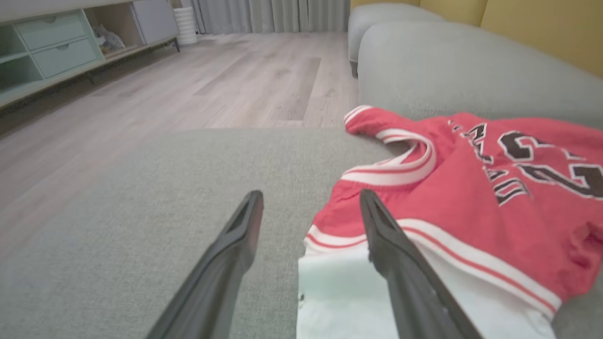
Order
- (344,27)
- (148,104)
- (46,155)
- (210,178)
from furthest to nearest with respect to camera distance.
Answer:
(344,27) > (148,104) > (46,155) > (210,178)

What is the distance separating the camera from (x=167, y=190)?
0.26m

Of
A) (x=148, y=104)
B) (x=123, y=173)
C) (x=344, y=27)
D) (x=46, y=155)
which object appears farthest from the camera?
(x=344, y=27)

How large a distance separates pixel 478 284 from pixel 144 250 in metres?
0.23

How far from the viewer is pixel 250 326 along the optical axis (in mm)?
140

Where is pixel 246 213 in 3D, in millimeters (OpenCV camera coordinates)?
(-20, 16, 89)

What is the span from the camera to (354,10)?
2099 mm

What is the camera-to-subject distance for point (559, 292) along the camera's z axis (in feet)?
0.40

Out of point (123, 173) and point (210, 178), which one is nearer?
point (210, 178)

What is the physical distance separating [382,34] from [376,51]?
201mm

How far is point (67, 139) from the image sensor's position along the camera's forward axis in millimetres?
1164

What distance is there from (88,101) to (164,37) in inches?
40.80

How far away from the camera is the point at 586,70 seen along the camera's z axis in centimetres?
62.5

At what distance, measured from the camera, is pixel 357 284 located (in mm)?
148

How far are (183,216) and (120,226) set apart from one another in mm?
58

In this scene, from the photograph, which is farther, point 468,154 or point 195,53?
point 195,53

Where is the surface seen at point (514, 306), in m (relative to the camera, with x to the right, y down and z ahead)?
(0.114, 0.073, 0.121)

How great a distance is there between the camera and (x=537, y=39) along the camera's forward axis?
82.7 cm

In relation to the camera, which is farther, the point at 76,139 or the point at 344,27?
the point at 344,27

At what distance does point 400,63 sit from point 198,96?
1.22m

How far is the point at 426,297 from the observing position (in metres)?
0.06

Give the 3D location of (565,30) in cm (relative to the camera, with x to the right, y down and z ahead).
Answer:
(82.3, -43.6, 71.2)

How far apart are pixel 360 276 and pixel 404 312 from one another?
0.295ft
